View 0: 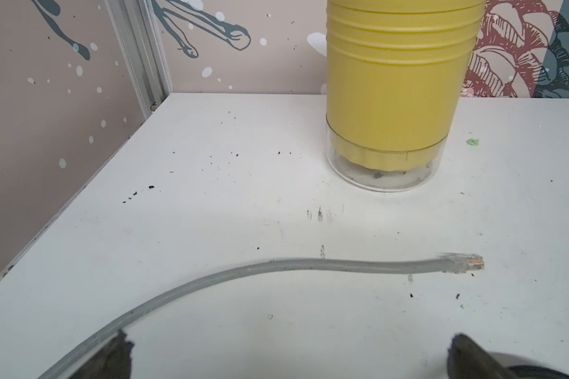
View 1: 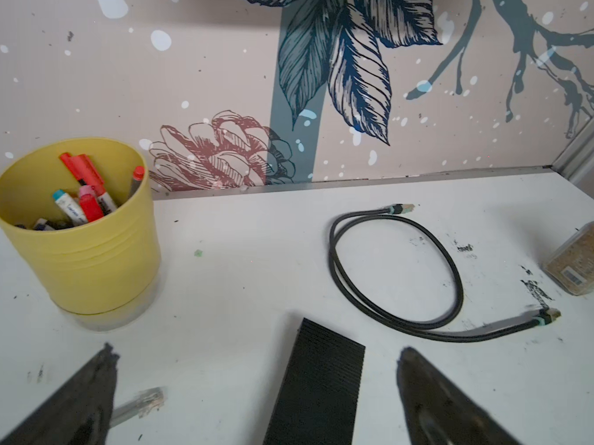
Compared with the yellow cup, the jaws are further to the right in the image.
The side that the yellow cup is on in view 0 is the right.
